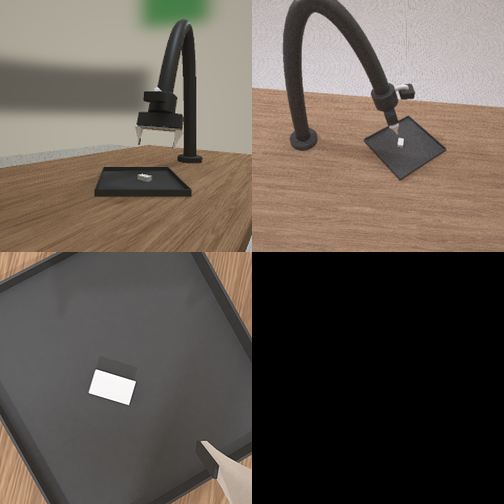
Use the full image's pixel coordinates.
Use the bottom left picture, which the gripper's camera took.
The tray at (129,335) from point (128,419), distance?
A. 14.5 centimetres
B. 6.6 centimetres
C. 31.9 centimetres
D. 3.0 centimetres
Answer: B
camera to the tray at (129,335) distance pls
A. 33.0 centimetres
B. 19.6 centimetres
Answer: B
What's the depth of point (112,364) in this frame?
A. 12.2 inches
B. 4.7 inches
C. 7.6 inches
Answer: C
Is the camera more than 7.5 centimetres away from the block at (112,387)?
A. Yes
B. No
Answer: A
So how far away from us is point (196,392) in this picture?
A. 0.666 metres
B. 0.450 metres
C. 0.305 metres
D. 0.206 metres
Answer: D
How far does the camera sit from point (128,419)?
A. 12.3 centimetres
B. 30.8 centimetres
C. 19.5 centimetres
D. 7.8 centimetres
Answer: C
